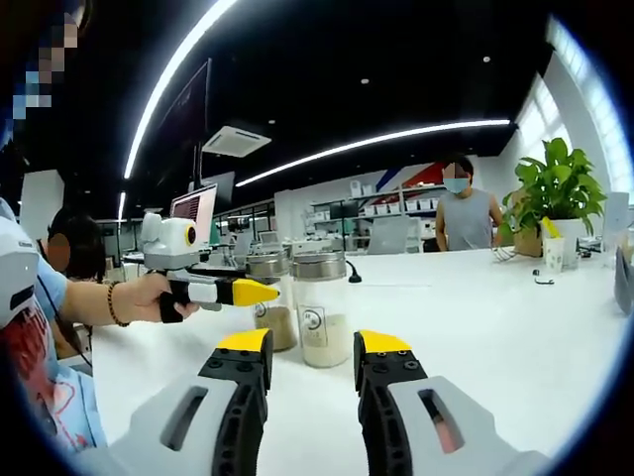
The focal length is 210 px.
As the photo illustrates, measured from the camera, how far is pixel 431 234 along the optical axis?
275.2 centimetres

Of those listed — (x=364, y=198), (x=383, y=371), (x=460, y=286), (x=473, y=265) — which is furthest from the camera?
(x=364, y=198)

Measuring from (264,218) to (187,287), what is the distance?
5514mm

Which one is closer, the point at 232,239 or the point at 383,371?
the point at 383,371

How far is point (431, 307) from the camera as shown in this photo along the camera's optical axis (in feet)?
1.01

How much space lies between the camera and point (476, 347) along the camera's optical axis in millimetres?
157

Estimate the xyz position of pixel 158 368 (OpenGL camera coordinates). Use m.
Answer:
(-0.186, -0.157, -0.159)

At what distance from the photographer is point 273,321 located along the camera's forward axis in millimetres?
228

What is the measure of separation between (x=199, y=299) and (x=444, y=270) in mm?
642

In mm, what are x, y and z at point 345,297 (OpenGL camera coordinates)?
(30, -60, -201)

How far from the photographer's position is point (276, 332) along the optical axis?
22.9 cm

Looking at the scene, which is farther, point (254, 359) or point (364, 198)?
point (364, 198)

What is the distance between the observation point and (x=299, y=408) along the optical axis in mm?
130

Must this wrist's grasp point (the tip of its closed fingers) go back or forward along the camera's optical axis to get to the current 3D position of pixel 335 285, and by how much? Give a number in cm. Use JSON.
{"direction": "forward", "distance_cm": 6.4}

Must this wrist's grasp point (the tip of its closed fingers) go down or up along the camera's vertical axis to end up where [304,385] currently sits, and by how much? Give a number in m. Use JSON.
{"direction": "down", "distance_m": 0.086}

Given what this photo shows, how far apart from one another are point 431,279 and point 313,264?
44.3 centimetres

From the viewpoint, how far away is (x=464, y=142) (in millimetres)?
3667

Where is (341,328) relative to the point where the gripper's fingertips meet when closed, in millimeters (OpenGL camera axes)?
(15, -36, -66)

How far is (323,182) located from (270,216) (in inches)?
68.25

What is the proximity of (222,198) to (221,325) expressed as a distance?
1.83 m

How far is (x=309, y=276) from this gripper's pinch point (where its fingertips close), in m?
0.07

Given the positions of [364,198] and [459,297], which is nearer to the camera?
[459,297]

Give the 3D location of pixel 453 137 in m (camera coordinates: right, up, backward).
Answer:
(3.117, 2.248, -3.547)

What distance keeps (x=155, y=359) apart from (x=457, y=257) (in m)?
0.99

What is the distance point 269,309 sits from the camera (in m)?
0.23

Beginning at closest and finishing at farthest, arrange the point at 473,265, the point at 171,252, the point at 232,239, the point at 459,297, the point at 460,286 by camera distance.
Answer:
1. the point at 171,252
2. the point at 459,297
3. the point at 460,286
4. the point at 473,265
5. the point at 232,239

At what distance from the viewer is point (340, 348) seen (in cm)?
19.3
